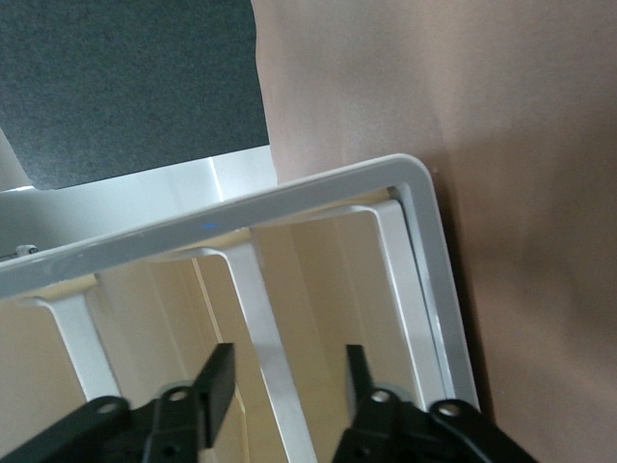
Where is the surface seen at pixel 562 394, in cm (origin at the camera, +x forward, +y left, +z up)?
(13.0, -8.8, -5.6)

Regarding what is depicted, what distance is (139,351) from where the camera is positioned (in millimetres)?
166

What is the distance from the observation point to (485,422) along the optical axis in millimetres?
104

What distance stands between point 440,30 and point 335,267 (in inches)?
4.24

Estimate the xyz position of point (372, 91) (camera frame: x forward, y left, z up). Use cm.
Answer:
(21.4, -3.5, 8.3)

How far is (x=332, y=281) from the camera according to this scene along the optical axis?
0.176m

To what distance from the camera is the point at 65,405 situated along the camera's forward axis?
0.649 feet

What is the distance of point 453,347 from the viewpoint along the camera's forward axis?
17.0 centimetres

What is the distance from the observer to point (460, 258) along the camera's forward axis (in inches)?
6.72

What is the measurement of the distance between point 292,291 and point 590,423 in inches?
4.58

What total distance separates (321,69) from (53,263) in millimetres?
231

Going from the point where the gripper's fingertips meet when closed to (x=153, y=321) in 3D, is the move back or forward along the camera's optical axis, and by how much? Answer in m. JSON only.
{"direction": "forward", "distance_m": 0.020}

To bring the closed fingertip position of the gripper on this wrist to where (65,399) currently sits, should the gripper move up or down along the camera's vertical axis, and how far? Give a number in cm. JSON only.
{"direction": "down", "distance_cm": 2.5}

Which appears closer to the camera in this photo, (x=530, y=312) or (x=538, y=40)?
(x=538, y=40)

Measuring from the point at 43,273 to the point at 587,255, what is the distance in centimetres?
17.9

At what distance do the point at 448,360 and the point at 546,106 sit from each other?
113 mm

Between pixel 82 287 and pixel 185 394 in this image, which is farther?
pixel 82 287

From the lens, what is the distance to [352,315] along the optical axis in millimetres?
182

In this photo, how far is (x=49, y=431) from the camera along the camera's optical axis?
9.7cm

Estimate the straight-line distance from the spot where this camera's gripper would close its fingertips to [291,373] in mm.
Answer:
2

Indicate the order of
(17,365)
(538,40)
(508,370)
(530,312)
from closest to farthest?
(538,40) < (530,312) < (508,370) < (17,365)

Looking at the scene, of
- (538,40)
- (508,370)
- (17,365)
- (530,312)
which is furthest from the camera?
(17,365)

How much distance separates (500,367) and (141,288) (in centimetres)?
16.9

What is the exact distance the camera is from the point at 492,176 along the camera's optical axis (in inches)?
5.44

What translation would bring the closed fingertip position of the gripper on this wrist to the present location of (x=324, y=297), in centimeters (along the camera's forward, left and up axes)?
(1.2, -1.6, 3.3)

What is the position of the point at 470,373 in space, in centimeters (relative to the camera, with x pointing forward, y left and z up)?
(17.4, -7.5, -6.5)

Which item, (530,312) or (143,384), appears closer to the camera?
(530,312)
